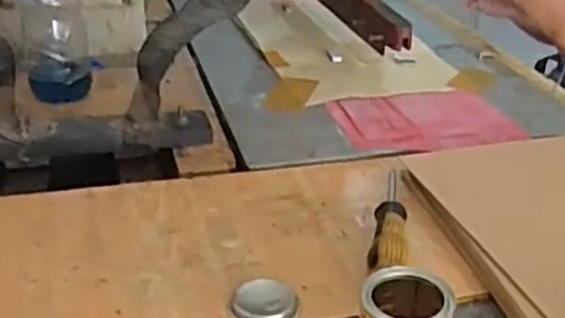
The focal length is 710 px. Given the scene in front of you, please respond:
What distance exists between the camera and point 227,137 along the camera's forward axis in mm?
723

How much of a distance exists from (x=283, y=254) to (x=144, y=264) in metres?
0.103

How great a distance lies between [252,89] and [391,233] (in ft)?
1.217

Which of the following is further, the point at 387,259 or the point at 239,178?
the point at 239,178

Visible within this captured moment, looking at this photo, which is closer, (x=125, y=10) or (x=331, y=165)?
(x=331, y=165)

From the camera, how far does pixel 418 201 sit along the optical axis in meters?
0.608

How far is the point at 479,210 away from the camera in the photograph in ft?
1.913

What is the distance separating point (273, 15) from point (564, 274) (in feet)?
2.266

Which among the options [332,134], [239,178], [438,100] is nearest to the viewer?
[239,178]

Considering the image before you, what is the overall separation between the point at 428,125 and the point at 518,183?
0.173 meters

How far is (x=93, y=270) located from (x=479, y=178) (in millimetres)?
331

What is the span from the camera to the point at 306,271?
0.530 m

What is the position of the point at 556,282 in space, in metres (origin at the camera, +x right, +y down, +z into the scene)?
(0.201, 0.091, 0.505)

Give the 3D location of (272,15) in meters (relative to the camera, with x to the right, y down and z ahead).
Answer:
(-0.015, -0.218, 1.093)

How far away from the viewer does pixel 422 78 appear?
88.9 centimetres

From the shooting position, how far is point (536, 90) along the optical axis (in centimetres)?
85.6

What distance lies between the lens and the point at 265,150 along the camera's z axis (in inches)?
27.89

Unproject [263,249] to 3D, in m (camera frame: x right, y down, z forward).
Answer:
(-0.015, 0.070, 0.555)

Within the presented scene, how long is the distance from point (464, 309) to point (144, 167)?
0.346 metres

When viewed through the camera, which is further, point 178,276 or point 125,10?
point 125,10

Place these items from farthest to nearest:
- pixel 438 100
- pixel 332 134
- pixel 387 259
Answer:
pixel 438 100 → pixel 332 134 → pixel 387 259

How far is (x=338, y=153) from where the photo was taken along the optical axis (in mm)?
703

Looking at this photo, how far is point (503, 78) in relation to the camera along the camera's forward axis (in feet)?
2.924
